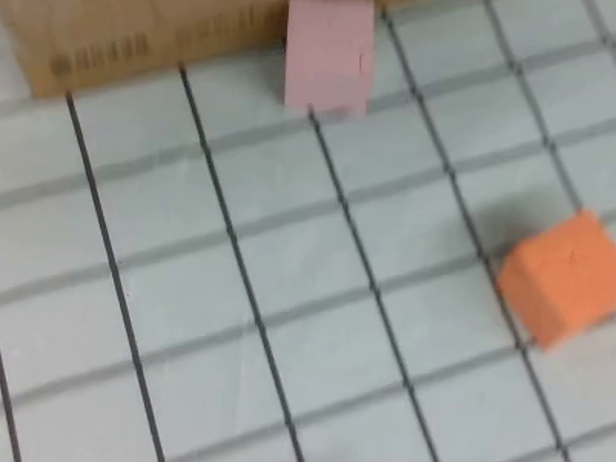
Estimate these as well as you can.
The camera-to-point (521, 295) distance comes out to 35 centimetres.
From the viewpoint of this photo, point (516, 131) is 39 centimetres away.
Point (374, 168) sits 39 centimetres from the camera.
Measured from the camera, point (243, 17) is 39 centimetres away.
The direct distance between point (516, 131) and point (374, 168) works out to 6 centimetres.
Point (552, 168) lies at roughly 39 centimetres from the camera.
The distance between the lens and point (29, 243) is 37 centimetres.
